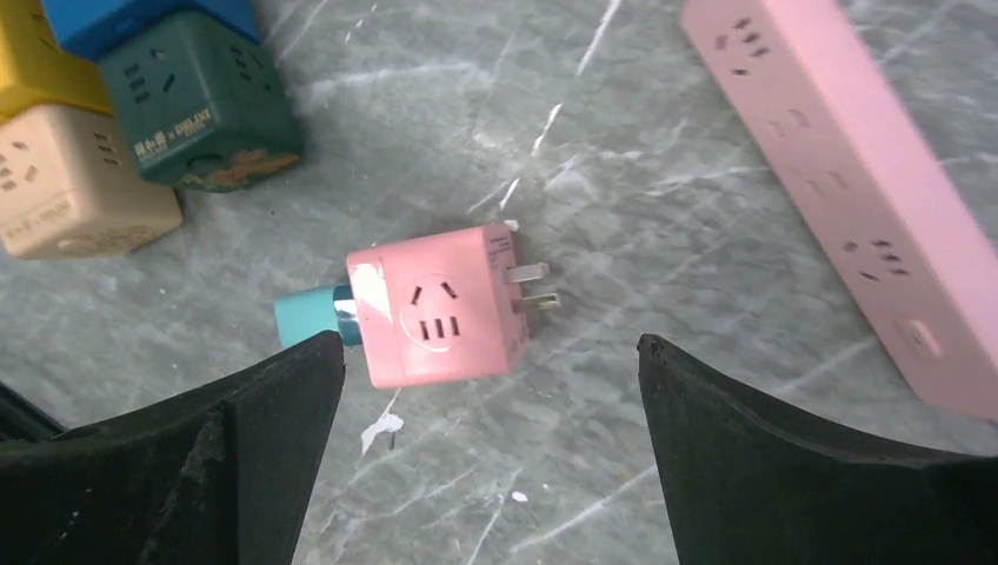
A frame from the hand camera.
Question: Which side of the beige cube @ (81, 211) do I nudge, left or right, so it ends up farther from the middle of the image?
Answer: Right

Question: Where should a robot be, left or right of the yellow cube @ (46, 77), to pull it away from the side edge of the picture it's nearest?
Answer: Right

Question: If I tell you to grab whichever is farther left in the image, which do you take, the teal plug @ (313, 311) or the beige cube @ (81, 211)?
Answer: The beige cube

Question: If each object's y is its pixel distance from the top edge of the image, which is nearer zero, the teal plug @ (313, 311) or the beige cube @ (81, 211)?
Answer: The beige cube

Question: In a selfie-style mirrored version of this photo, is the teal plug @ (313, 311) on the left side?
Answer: No

